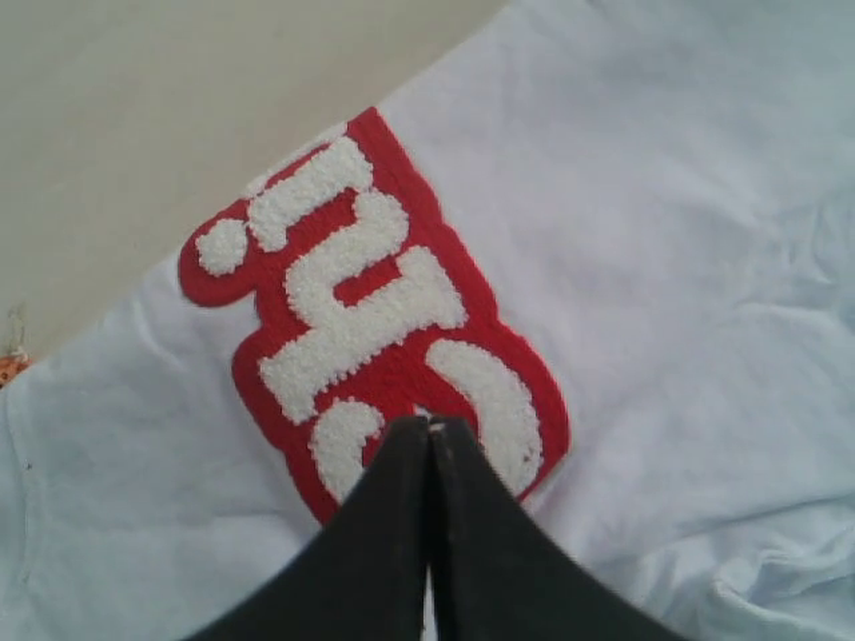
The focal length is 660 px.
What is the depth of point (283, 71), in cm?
27.7
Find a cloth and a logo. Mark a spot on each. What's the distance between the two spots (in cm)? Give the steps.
Cloth: at (668, 267), depth ≈ 20.3 cm
Logo: at (362, 322), depth ≈ 20.4 cm
Difference across the image ≈ 9.6 cm
Depth difference = 20.4 − 20.3 = 0.1 cm
Distance = √(difference across the image² + depth difference²) = √(9.6² + 0.1²) = 9.6 cm
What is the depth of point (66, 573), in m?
0.242
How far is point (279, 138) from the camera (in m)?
0.270
